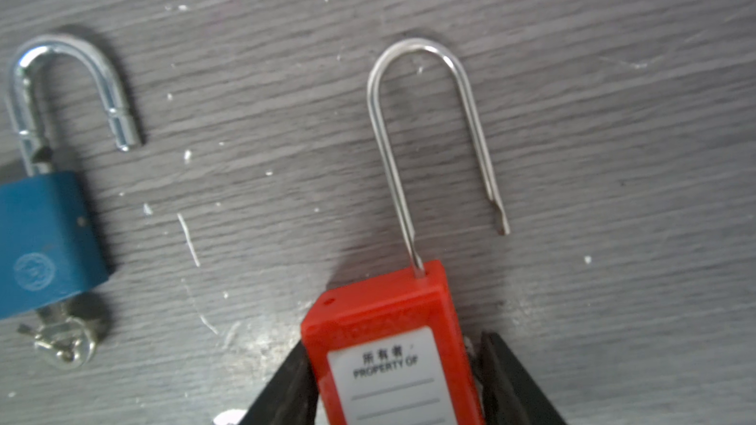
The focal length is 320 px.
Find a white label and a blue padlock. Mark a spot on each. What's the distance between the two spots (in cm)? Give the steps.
White label: at (388, 373), depth ≈ 7.9 cm
Blue padlock: at (32, 261), depth ≈ 9.2 cm
Gap across the image ≈ 10.4 cm
Depth gap = 9.2 - 7.9 = 1.3 cm
Straight-line distance = sqrt(gap across the image^2 + depth gap^2) = sqrt(10.4^2 + 1.3^2) = 10.5 cm
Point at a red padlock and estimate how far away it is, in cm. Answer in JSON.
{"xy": [381, 327], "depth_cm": 7.9}
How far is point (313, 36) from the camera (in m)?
0.095
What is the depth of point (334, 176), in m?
0.098
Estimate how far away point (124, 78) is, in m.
0.099
